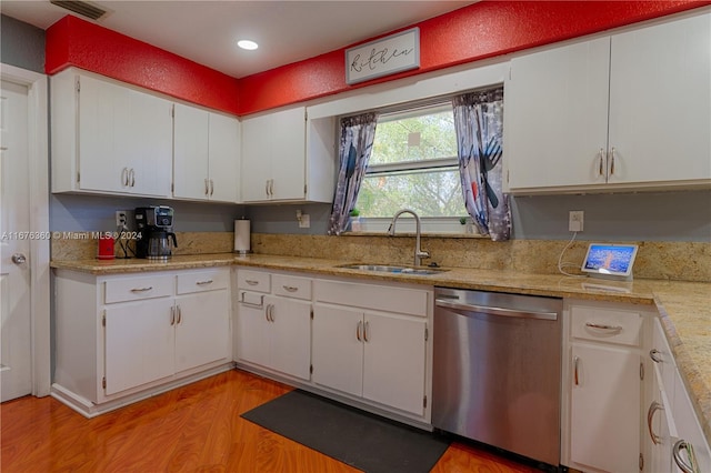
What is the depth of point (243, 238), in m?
3.684
